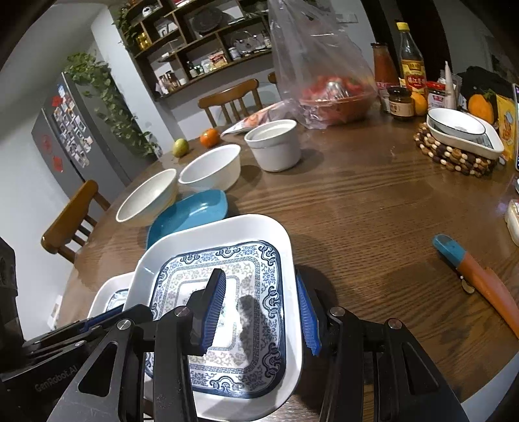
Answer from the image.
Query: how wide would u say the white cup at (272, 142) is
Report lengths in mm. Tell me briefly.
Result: Something like 71 mm.
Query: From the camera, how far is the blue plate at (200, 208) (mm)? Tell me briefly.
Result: Depth: 300 mm.
